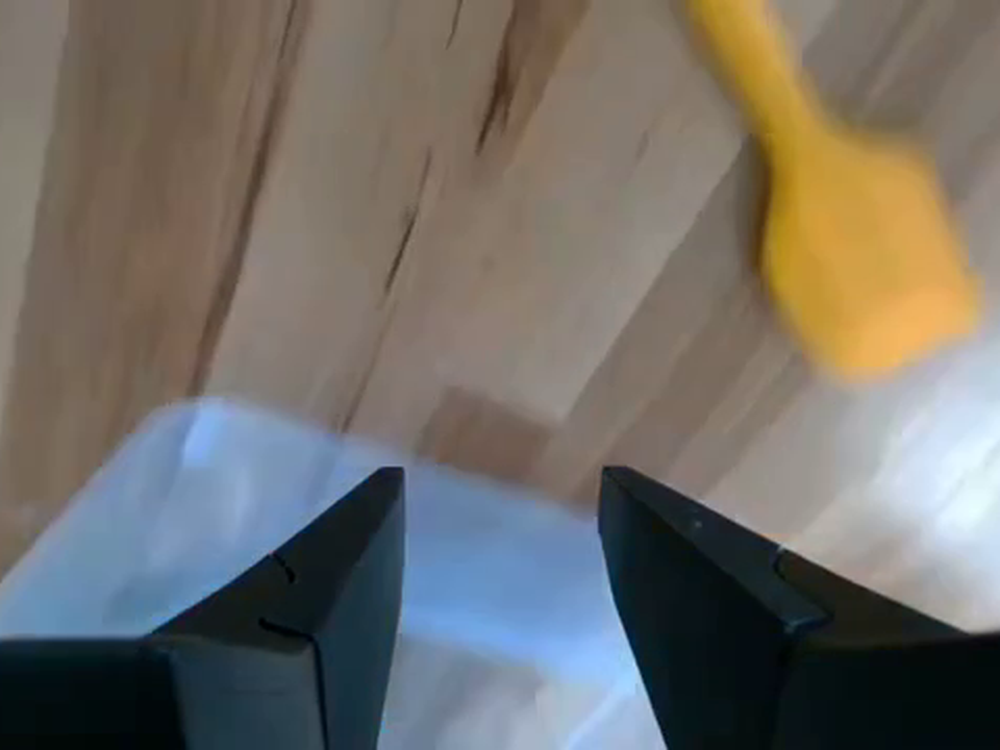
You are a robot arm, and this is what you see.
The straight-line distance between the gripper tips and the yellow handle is 0.096 m.
